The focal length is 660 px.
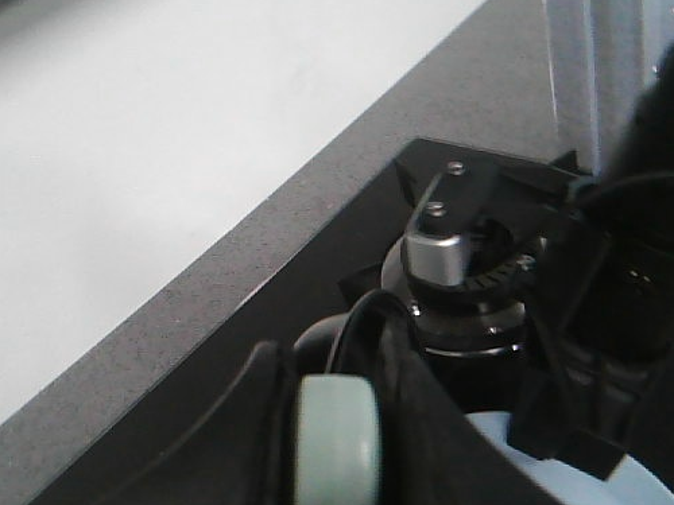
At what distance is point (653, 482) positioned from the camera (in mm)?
324

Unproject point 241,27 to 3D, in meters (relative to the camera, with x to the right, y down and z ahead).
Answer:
(-0.091, -0.215, 0.636)

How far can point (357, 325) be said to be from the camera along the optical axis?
0.15 m

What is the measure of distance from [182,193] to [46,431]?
23.9cm

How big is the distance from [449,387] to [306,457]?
395 mm

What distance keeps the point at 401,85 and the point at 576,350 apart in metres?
0.60

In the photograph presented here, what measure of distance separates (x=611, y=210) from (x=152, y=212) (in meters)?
0.46

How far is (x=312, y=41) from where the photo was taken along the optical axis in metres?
0.71

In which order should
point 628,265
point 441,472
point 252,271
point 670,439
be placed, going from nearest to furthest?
point 441,472, point 628,265, point 670,439, point 252,271

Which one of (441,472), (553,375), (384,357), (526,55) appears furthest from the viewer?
(526,55)

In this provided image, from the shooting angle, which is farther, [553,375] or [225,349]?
[225,349]

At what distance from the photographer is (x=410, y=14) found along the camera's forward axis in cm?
82.2

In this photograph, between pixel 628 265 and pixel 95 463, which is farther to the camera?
pixel 95 463

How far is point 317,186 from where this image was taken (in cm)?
71.6

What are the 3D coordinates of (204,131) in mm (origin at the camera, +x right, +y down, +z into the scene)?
(-127, -116, 637)

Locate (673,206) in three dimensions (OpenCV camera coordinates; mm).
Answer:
(125, -17, 248)

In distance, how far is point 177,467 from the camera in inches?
2.84

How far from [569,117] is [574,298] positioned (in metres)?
0.46

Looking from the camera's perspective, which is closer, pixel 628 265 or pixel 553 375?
pixel 628 265

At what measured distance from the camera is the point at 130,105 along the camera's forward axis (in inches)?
22.53

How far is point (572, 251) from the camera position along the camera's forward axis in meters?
0.27

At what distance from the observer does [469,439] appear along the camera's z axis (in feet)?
0.27

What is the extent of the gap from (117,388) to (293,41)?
0.38 meters
